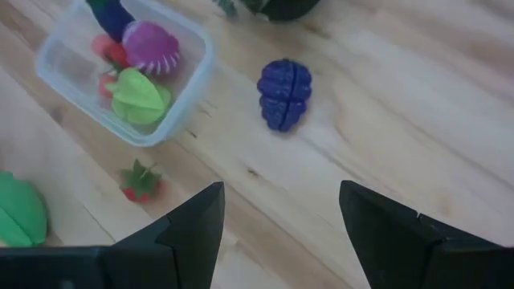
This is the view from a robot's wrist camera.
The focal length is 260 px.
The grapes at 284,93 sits 13 centimeters from the gripper's fingertips.
